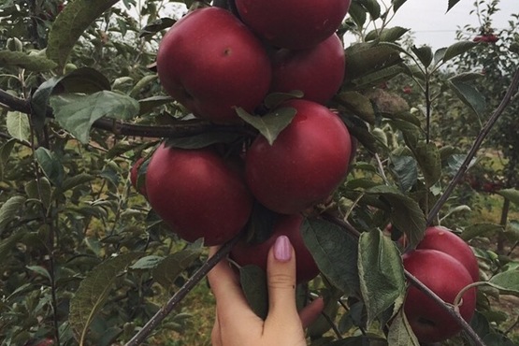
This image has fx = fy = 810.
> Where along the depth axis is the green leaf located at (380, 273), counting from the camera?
560 millimeters
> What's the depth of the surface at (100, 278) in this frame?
597 millimeters
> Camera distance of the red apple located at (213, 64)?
549 millimeters
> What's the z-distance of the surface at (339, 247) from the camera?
588 millimeters
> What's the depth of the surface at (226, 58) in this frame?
548 millimeters
